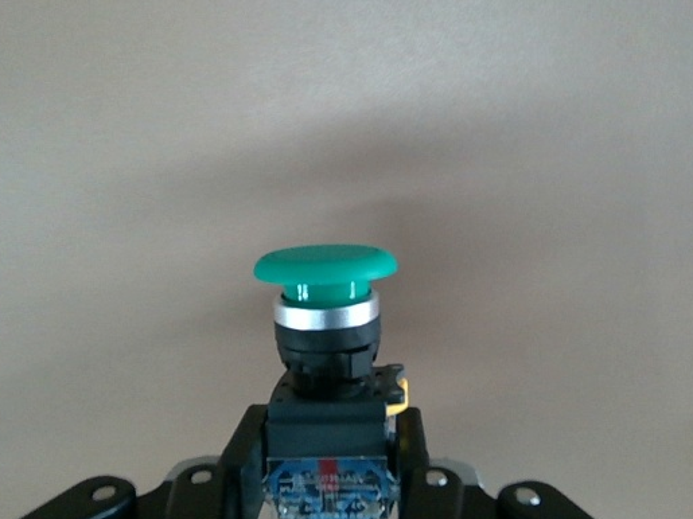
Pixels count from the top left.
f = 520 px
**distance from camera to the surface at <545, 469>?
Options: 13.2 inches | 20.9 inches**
13.2 inches

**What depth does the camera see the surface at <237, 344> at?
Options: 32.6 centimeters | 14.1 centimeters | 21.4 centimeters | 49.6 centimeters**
32.6 centimeters

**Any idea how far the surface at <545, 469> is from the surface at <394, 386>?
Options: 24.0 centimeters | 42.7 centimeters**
24.0 centimeters

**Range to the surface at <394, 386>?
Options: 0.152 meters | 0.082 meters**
0.152 meters

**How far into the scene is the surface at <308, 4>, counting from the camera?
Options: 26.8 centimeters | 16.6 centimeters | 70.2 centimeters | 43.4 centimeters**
26.8 centimeters

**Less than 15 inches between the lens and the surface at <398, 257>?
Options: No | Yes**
Yes

